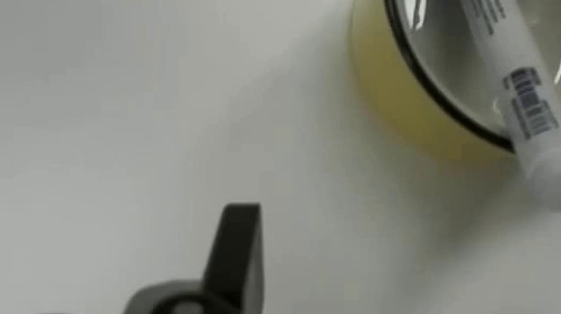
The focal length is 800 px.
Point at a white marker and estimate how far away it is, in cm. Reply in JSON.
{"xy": [556, 160], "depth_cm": 17.9}
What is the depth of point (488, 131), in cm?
19.8
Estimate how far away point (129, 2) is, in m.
0.274
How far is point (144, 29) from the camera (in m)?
0.274
